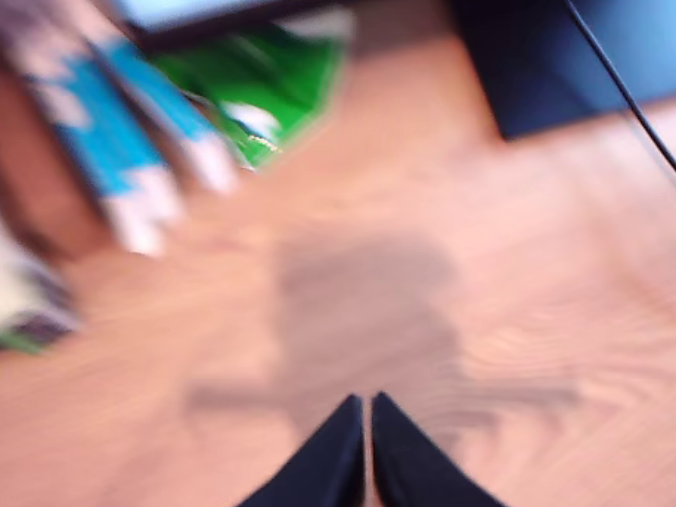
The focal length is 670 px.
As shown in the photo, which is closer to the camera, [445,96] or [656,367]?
[656,367]

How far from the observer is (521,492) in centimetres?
33.5

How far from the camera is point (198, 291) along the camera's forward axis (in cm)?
42.9

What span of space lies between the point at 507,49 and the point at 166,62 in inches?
9.40

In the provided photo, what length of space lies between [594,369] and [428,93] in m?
0.221

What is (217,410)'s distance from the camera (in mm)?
387

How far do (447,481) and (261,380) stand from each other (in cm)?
30.7

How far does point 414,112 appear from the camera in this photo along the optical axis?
0.466 m

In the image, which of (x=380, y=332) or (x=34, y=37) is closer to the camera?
(x=380, y=332)

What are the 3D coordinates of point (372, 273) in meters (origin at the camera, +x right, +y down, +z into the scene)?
(0.022, 0.012, 0.412)

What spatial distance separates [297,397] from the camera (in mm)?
382

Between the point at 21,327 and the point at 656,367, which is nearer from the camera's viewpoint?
the point at 656,367

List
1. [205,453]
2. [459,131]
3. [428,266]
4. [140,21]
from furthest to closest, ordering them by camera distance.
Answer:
1. [459,131]
2. [428,266]
3. [205,453]
4. [140,21]

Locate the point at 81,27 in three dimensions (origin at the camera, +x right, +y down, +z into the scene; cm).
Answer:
(-17.1, -15.2, 45.8)

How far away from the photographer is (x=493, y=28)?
479 millimetres

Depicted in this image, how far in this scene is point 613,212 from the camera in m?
0.402

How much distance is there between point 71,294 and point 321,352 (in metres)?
0.176

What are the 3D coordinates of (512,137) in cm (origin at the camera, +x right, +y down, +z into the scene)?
(11.5, -7.6, 43.8)

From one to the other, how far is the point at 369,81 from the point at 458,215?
0.131 m

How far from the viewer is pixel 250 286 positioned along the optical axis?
42.3 cm

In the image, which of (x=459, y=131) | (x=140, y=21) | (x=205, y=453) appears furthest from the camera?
(x=459, y=131)

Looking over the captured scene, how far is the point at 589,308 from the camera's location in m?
0.376

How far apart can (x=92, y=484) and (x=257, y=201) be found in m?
0.202
